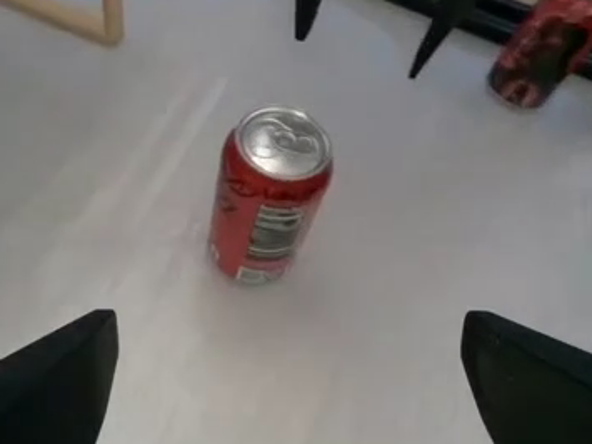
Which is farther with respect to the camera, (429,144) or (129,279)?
(429,144)

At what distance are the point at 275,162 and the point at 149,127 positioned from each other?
0.654 ft

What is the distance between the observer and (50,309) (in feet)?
1.11

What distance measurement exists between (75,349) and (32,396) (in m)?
0.01

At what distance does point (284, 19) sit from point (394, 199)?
0.24m

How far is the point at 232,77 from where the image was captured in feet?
1.65

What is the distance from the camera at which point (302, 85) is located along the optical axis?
0.52 metres

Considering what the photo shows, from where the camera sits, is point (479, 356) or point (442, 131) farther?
point (442, 131)

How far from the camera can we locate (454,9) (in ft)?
1.05

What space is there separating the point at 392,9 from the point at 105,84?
0.34 metres

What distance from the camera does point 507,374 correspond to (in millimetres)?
94

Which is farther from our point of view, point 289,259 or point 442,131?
point 442,131

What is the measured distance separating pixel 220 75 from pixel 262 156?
24.1cm

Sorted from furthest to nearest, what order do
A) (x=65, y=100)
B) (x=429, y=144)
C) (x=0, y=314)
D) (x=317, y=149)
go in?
(x=429, y=144), (x=65, y=100), (x=0, y=314), (x=317, y=149)

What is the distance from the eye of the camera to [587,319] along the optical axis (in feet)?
1.46

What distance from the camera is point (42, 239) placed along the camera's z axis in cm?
36.5

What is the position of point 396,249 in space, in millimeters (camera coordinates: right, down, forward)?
(77, 22, 436)

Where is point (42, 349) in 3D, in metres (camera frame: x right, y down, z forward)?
(-0.040, 0.020, 0.081)

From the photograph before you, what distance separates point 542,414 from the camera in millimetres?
86

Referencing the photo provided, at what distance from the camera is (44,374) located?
7.2cm

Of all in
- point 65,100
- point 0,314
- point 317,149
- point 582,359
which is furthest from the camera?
point 65,100

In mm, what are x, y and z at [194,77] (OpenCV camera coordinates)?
(-94, -132, 491)

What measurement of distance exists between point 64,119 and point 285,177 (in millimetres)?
242
